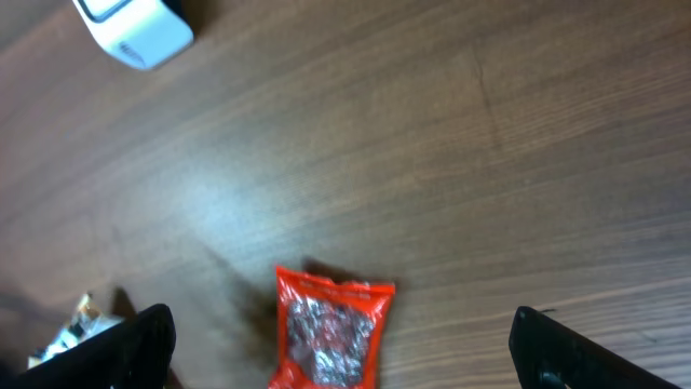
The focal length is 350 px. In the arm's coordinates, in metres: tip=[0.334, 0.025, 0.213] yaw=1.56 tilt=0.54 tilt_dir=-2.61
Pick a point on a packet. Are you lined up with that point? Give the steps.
Packet: pixel (332, 313)
Going straight down, the gripper lands at: (419, 240)
Gap right in the picture ≈ -0.075 m
Gap up in the picture ≈ -0.066 m
Picture right, in the arm's axes = (cos(yaw), sin(yaw)) = (cos(1.56), sin(1.56)) = (0.011, 1.000)
Picture up, in the arm's axes = (-sin(yaw), cos(yaw)) = (-1.000, 0.011)
Move = gap right × picture right + gap up × picture up = -0.075 × (0.011, 1.000) + (-0.066) × (-1.000, 0.011) = (0.065, -0.076) m
Target = tip + move = (0.334, 0.025) + (0.065, -0.076) = (0.399, -0.051) m
Distance to move = √(0.065² + (-0.076)²) = 0.100 m
Lined up (within 0.02 m)? 0.100 ≥ 0.02, so no
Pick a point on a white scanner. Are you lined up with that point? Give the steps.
White scanner: pixel (140, 30)
Going straight down, the gripper lands at: (419, 240)
Gap right in the picture ≈ -0.276 m
Gap up in the picture ≈ 0.209 m
Picture right, in the arm's axes = (cos(yaw), sin(yaw)) = (cos(1.56), sin(1.56)) = (0.011, 1.000)
Picture up, in the arm's axes = (-sin(yaw), cos(yaw)) = (-1.000, 0.011)
Move = gap right × picture right + gap up × picture up = -0.276 × (0.011, 1.000) + 0.209 × (-1.000, 0.011) = (-0.212, -0.274) m
Target = tip + move = (0.334, 0.025) + (-0.212, -0.274) = (0.122, -0.249) m
Distance to move = √((-0.212)² + (-0.274)²) = 0.346 m
Lined up (within 0.02 m)? 0.346 ≥ 0.02, so no
